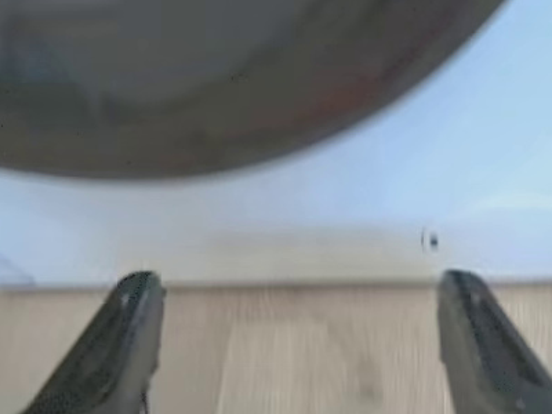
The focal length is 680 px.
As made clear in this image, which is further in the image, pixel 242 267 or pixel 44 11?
pixel 242 267

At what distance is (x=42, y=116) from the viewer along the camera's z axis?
36.0 cm

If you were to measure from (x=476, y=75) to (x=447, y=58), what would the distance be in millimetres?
70

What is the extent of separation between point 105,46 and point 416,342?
0.343 meters

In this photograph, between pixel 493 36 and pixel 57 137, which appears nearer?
pixel 493 36

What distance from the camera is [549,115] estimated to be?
1.131 feet

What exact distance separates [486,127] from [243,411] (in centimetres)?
31.6

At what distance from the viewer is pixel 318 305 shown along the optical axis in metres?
0.584

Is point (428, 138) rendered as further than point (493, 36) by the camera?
Yes

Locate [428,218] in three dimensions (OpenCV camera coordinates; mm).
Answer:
(100, 7, 448)

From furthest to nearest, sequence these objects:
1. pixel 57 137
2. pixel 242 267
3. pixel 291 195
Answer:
pixel 242 267, pixel 291 195, pixel 57 137

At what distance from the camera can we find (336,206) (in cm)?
44.5

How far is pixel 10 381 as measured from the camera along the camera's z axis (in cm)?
64.0

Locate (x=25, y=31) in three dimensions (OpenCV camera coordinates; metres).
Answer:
(-0.123, -0.087, 0.335)

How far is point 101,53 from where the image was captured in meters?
0.328

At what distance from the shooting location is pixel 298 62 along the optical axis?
0.955 feet

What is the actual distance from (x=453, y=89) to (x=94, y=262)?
359 millimetres

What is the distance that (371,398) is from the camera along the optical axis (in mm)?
529

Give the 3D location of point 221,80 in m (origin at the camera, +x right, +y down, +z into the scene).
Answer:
(-0.025, -0.059, 0.313)

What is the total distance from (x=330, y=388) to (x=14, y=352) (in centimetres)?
31.2

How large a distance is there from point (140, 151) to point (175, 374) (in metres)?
0.291

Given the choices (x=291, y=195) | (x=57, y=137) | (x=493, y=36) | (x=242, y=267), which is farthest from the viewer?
(x=242, y=267)

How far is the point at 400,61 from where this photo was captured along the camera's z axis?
0.889 feet
